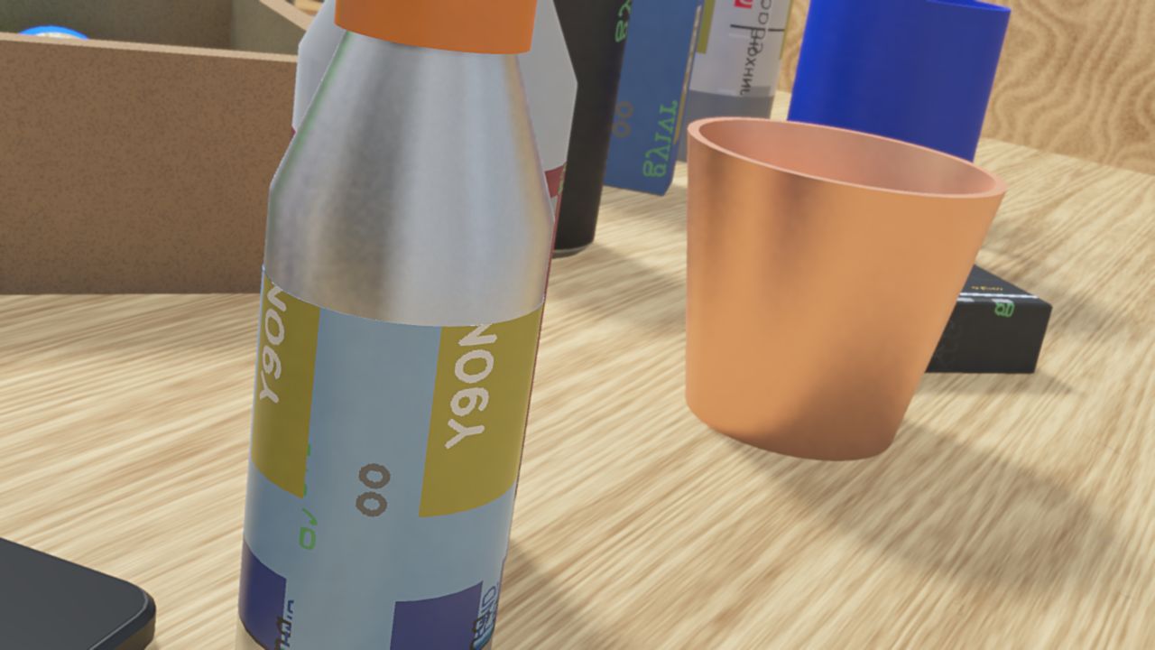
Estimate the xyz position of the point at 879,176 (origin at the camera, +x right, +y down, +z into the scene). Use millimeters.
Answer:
(92, -45, 403)

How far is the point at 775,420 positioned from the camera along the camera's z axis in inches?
14.12

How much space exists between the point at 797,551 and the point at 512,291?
0.458 feet

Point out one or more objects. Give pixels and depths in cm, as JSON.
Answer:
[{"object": "cup", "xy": [820, 279], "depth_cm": 33.7}]

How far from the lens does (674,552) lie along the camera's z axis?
30.0 centimetres

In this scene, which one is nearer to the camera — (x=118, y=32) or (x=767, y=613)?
(x=767, y=613)

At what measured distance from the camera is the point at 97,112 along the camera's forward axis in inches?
15.02

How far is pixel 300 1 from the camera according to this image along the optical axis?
5.905 ft

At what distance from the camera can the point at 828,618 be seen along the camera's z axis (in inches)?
11.11

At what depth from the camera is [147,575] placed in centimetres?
25.9

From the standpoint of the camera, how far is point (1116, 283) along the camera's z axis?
2.013 ft

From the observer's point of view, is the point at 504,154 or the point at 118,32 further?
the point at 118,32

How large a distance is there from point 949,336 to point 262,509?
0.294 metres

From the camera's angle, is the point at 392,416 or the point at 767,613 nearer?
the point at 392,416

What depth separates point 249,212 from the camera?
412 mm

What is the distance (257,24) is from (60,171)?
16.7 centimetres

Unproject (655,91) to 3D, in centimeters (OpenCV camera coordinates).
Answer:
(3.7, -11.1, 62.6)

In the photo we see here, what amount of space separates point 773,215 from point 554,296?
145 millimetres
